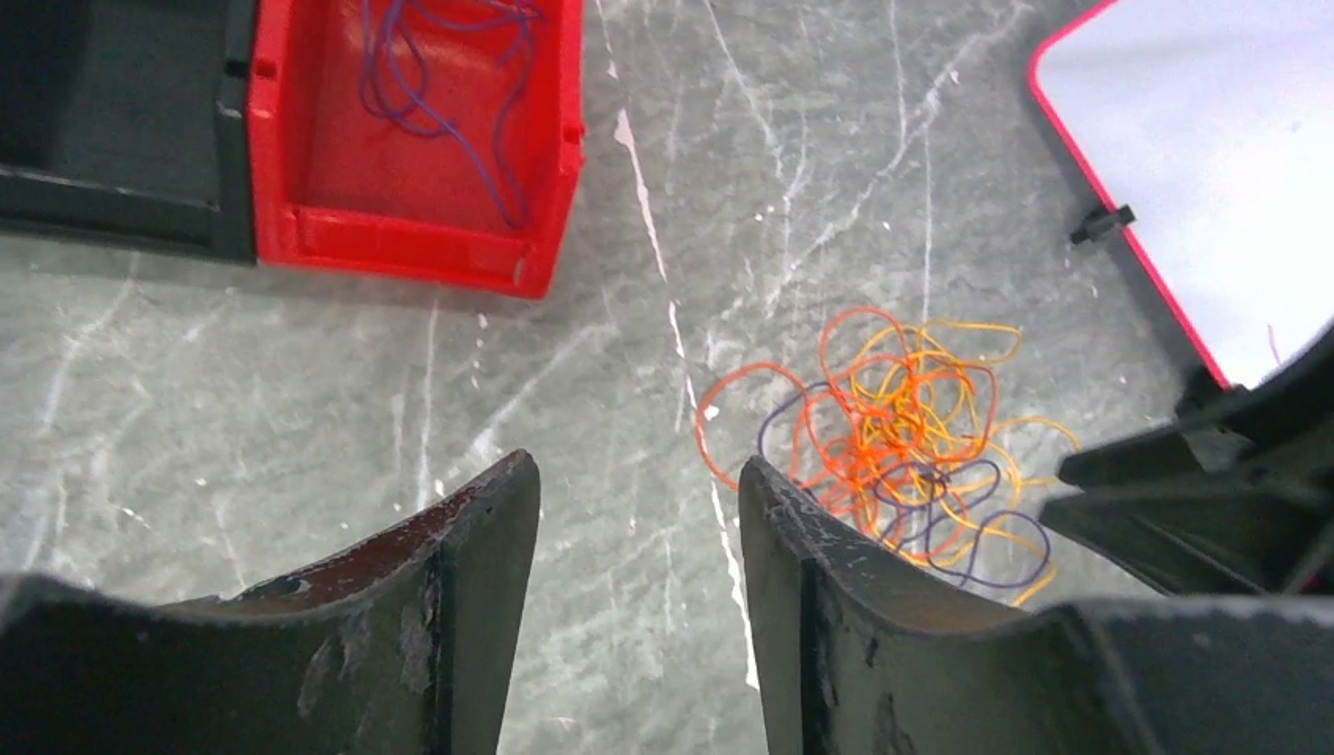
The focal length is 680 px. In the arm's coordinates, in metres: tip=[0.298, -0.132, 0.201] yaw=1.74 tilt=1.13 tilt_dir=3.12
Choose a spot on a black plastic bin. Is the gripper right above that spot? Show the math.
Black plastic bin: pixel (123, 69)
Where the gripper would land: (502, 494)
Error right in the picture ≈ -0.175 m
Error up in the picture ≈ 0.178 m
Picture right, in the arm's axes = (cos(yaw), sin(yaw)) = (cos(1.74), sin(1.74)) = (-0.168, 0.986)
Picture up, in the arm's axes = (-sin(yaw), cos(yaw)) = (-0.986, -0.168)
Move = error right * picture right + error up * picture up = -0.175 * (-0.168, 0.986) + 0.178 * (-0.986, -0.168) = (-0.146, -0.202) m
Goal = tip + move = (0.298, -0.132) + (-0.146, -0.202) = (0.152, -0.334) m
Length of the move = sqrt((-0.146)^2 + (-0.202)^2) = 0.249 m
Lined up (within 0.02 m)? 0.249 >= 0.02, so no
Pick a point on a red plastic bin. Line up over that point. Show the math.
Red plastic bin: pixel (414, 200)
Where the gripper would land: (502, 494)
Error right in the picture ≈ -0.051 m
Error up in the picture ≈ 0.140 m
Picture right, in the arm's axes = (cos(yaw), sin(yaw)) = (cos(1.74), sin(1.74)) = (-0.168, 0.986)
Picture up, in the arm's axes = (-sin(yaw), cos(yaw)) = (-0.986, -0.168)
Move = error right * picture right + error up * picture up = -0.051 * (-0.168, 0.986) + 0.140 * (-0.986, -0.168) = (-0.129, -0.074) m
Goal = tip + move = (0.298, -0.132) + (-0.129, -0.074) = (0.169, -0.206) m
Length of the move = sqrt((-0.129)^2 + (-0.074)^2) = 0.149 m
Lined up before the move (within 0.02 m)? 0.149 >= 0.02, so no
